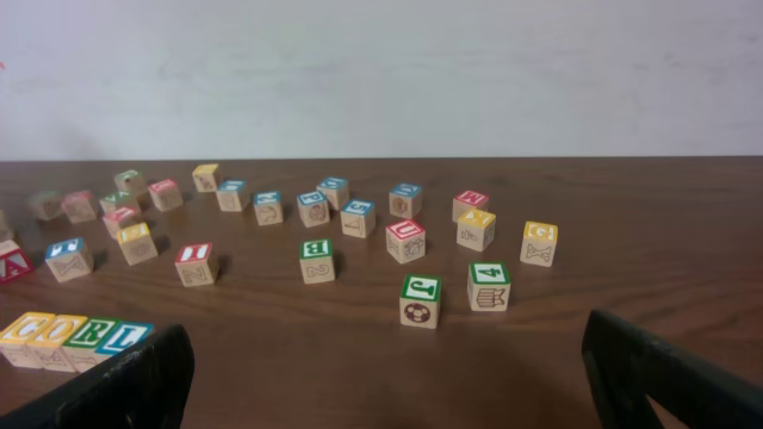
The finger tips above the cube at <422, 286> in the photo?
no

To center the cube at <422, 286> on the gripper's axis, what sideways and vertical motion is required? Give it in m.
right: 0.036 meters / down: 0.116 meters

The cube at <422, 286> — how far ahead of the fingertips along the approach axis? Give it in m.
approximately 0.193 meters

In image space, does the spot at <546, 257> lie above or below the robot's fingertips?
above

